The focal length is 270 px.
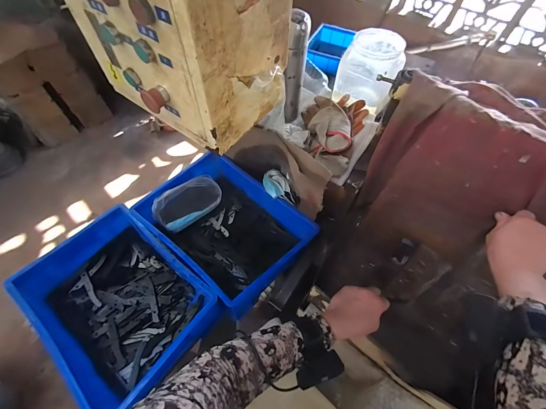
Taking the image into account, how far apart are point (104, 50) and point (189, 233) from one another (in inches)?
19.07

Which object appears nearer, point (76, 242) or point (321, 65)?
point (76, 242)

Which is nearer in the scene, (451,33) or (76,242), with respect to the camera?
(76,242)

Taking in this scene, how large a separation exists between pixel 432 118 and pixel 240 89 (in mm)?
338

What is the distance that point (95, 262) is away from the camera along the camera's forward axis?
74.6 centimetres

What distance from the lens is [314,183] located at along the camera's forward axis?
0.594 meters

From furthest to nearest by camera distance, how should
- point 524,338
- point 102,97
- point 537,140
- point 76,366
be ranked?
point 102,97, point 76,366, point 537,140, point 524,338

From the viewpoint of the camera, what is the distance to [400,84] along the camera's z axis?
0.500 m

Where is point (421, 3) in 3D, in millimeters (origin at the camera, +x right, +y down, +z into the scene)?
(1057, -1429, 1947)

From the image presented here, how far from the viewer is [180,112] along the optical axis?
45.0 centimetres

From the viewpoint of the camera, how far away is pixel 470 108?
0.460 meters

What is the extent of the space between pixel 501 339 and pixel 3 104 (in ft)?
7.982

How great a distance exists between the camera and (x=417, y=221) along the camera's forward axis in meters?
0.551

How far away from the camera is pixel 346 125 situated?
620mm

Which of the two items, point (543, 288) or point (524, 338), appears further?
point (543, 288)

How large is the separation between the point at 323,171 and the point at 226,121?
0.232 metres

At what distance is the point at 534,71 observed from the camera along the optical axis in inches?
65.50

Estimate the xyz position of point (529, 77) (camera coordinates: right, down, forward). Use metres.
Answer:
(1.570, -0.778, 1.679)

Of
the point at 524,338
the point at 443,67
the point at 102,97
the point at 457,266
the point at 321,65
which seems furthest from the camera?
the point at 443,67

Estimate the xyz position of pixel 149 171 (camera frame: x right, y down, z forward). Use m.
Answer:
(-0.796, -0.216, 1.773)

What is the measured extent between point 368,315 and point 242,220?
45.4 cm

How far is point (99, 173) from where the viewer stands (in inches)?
71.52

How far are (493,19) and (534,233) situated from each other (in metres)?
2.119
